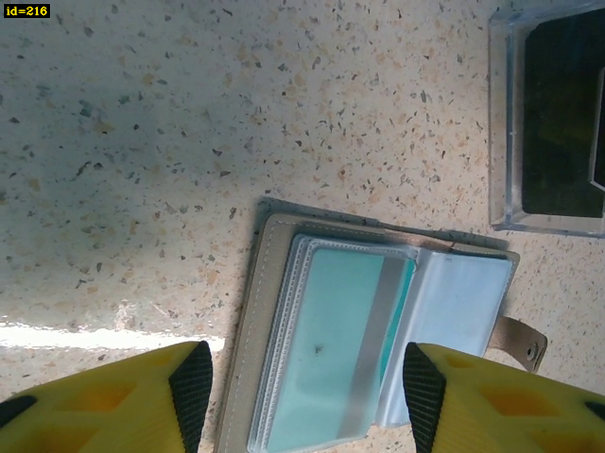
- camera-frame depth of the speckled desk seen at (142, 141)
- 113 millimeters
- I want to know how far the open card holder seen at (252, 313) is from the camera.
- 137 millimeters
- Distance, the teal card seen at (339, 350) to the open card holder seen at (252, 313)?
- 42 millimeters
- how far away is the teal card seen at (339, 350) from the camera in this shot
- 152 millimeters
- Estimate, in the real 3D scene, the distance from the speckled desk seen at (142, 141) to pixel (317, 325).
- 91 millimeters
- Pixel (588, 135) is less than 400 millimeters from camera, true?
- Yes
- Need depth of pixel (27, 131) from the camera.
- 99 millimeters
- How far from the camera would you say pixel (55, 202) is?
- 106 millimeters
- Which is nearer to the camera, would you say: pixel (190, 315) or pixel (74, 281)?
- Pixel (74, 281)
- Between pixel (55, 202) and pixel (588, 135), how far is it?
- 211 millimeters
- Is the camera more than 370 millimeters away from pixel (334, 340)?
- No
